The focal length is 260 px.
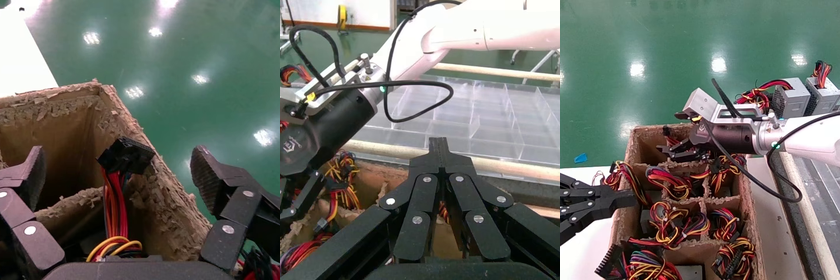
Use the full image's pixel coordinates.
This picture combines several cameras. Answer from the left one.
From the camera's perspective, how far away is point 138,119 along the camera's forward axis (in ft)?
5.365

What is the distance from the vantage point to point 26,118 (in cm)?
20.8

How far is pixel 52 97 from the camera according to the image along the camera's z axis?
0.693 ft

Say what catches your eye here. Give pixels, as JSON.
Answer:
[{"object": "black connector", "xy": [126, 155]}]

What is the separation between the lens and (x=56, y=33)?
6.383 feet

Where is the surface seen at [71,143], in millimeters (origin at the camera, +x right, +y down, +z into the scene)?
(-73, 3, 261)

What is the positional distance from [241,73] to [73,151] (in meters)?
2.382

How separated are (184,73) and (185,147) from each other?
77.5 centimetres

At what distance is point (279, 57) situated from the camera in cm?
280.9

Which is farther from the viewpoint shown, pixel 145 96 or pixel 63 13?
pixel 63 13

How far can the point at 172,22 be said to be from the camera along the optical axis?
103.28 inches

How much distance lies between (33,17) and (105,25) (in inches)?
24.15

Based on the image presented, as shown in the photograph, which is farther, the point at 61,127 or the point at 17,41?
the point at 17,41

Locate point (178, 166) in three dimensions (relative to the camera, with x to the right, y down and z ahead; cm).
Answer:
(20.9, 15.2, 149.9)

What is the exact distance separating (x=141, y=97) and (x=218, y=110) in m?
0.575

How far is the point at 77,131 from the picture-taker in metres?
0.255

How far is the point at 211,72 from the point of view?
7.399ft

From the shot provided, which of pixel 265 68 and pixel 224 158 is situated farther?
pixel 265 68
